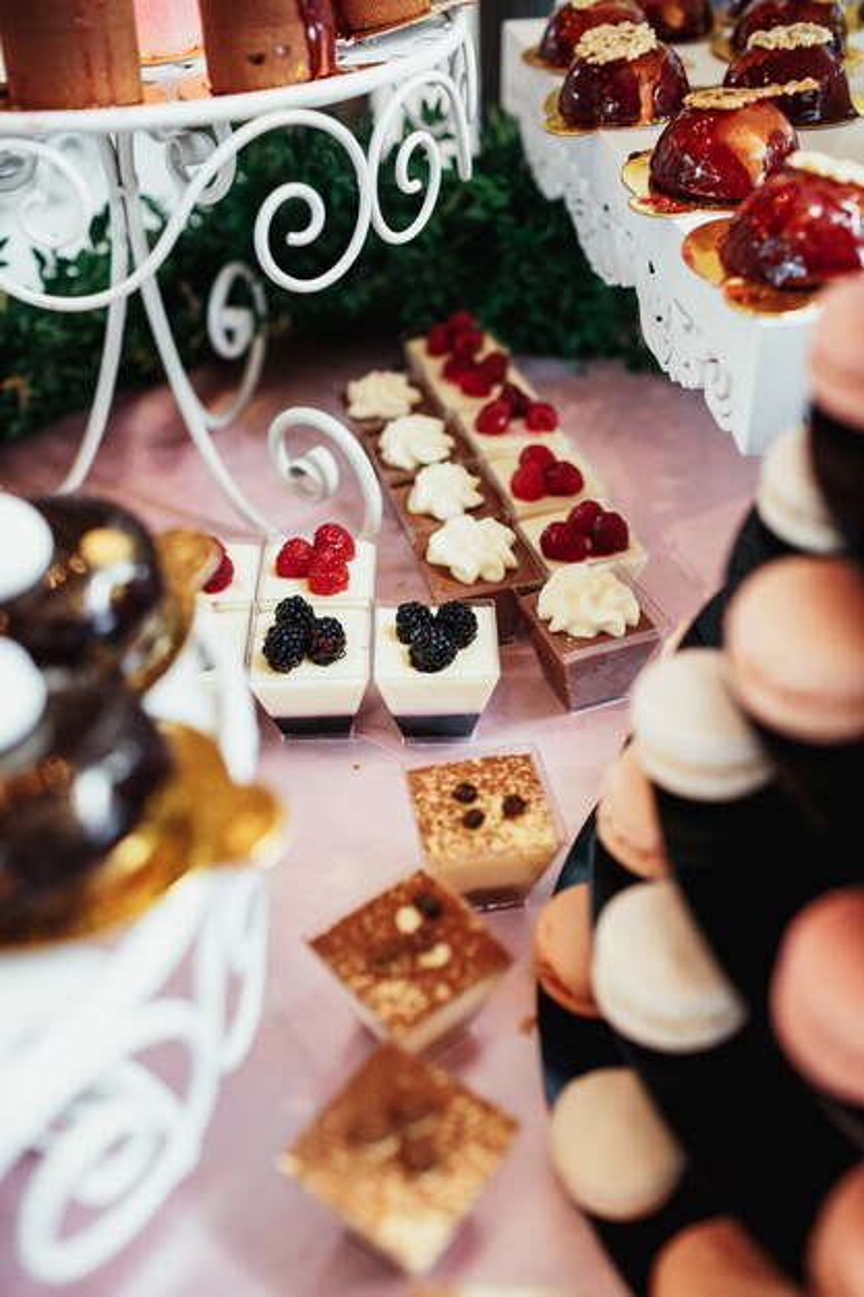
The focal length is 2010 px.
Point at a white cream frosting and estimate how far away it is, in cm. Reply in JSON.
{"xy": [587, 603], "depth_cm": 72.8}
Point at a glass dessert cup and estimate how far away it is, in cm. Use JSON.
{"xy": [413, 962], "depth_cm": 60.1}
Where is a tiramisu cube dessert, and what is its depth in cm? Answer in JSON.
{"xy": [402, 1155], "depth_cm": 54.4}
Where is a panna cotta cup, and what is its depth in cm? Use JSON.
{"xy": [595, 651], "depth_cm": 72.7}
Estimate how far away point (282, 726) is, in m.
0.741
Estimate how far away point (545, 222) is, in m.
0.915
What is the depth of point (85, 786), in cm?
50.1
